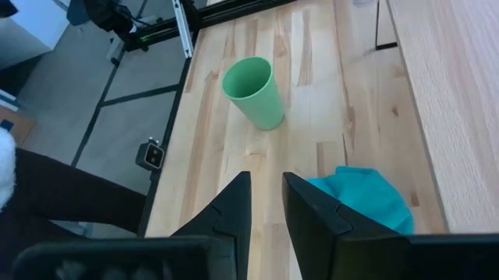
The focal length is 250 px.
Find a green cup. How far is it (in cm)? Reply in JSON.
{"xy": [248, 82], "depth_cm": 45.0}
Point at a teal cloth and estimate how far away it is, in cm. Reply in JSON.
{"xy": [357, 186], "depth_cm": 32.2}
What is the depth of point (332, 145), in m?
0.420
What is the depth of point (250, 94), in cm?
46.8
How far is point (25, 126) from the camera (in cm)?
257.6
